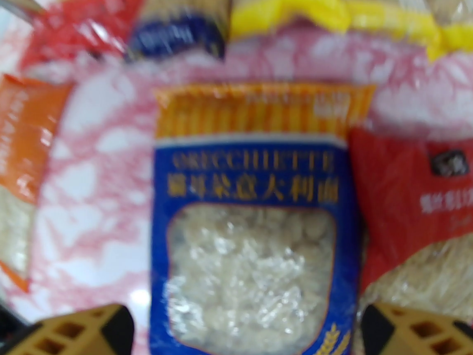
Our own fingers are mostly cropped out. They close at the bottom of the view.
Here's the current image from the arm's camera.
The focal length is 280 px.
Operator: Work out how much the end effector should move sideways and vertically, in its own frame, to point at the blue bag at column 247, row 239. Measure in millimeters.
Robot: You'd move 2 mm to the left and 31 mm down.
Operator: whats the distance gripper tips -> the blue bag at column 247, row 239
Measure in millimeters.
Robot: 100 mm.
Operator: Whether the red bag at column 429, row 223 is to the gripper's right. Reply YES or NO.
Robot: YES
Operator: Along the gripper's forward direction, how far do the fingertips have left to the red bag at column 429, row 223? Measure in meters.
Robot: About 0.075 m along the axis.
